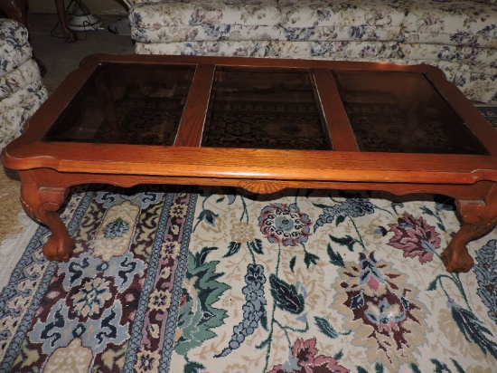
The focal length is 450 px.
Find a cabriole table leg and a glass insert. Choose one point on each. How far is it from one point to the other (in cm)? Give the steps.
Cabriole table leg: pixel (47, 215), depth: about 129.0 cm
Glass insert: pixel (403, 114), depth: about 142.6 cm
Offset in the image plane: about 110.7 cm
Depth offset = 142.6 - 129.0 = 13.6 cm
Total distance = sqrt(offset in the image plane^2 + depth offset^2) = sqrt(110.7^2 + 13.6^2) = 111.5 cm
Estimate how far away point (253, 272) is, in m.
1.407
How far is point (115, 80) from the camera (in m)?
1.526
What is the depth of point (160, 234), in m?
1.513
